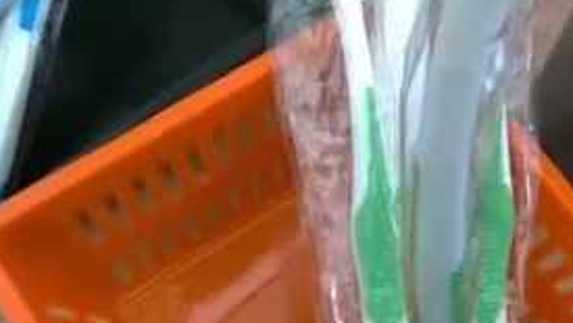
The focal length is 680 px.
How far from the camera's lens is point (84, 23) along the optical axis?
0.727ft

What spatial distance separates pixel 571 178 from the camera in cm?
19.9

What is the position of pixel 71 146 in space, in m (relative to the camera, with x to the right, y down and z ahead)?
(-0.062, -0.004, 0.206)

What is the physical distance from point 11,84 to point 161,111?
5.8cm

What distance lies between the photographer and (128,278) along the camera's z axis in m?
0.18

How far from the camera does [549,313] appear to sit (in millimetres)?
166

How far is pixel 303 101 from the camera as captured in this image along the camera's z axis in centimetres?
15.2

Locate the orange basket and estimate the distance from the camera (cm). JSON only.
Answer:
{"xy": [186, 305], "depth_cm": 18.8}

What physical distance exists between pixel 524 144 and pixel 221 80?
0.223 feet

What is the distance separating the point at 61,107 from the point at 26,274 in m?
0.08

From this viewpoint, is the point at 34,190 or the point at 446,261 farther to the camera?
the point at 34,190

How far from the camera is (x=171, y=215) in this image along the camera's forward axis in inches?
6.78

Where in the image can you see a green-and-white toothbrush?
(376, 230)

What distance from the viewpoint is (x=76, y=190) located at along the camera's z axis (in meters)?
0.14

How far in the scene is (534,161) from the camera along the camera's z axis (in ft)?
0.48

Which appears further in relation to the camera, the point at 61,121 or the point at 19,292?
the point at 61,121

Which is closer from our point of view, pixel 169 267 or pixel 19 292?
pixel 19 292

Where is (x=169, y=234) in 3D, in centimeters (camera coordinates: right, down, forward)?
(-3.0, 1.9, 17.8)

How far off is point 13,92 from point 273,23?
0.08 m
